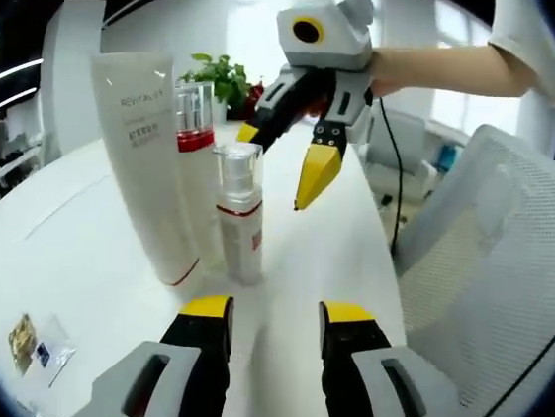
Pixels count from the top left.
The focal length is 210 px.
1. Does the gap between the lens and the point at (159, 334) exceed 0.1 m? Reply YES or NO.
YES
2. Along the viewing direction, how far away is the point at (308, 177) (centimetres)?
14.3 cm
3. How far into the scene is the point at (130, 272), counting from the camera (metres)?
0.177 m
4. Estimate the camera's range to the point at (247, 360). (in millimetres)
125 mm
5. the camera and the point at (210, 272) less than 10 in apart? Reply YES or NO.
YES
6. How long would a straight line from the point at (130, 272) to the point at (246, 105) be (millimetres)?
941 mm
